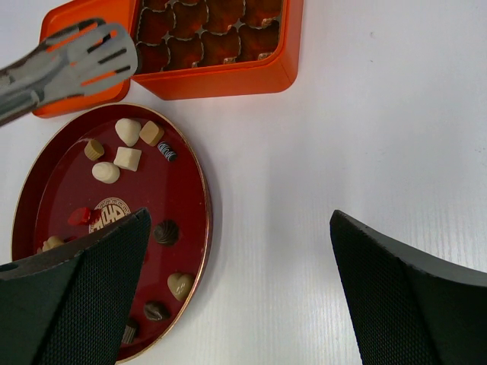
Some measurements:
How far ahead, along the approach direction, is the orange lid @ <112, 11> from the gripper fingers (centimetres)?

39.5

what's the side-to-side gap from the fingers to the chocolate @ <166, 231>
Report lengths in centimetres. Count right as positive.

-8.2

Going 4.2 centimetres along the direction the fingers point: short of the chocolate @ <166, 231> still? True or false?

true

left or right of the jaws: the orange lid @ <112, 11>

left

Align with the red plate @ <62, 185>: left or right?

left

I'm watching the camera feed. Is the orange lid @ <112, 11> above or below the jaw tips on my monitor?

above

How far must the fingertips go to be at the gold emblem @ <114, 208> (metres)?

0.273

